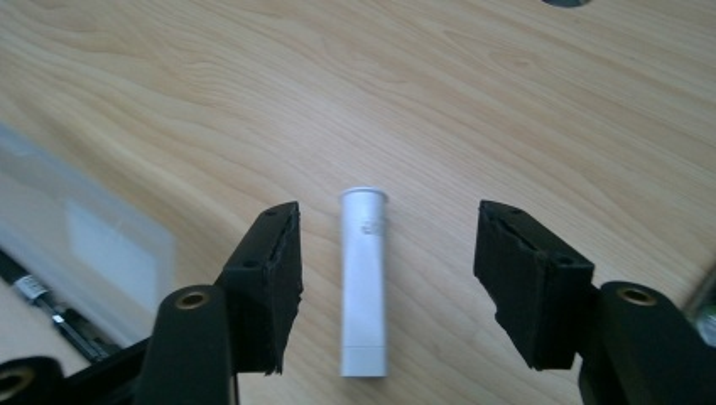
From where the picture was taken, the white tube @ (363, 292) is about 16.6 centimeters away.
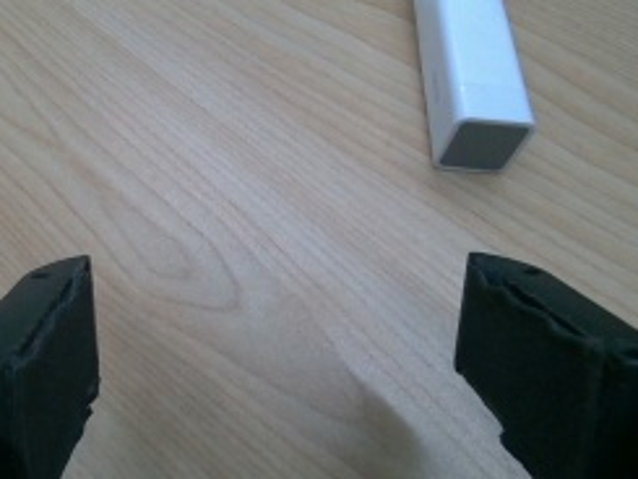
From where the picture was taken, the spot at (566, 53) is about 19.5 centimeters away.
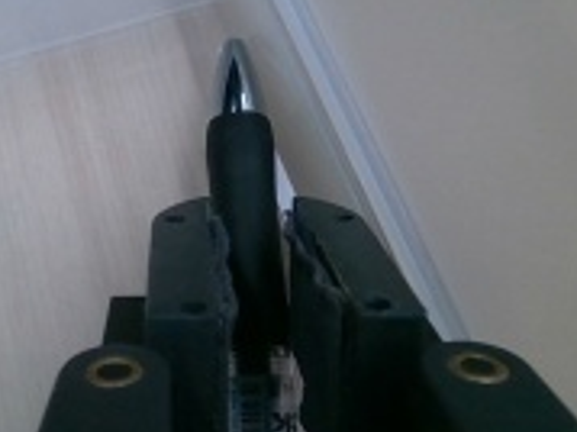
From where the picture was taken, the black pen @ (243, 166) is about 9.6 centimeters away.
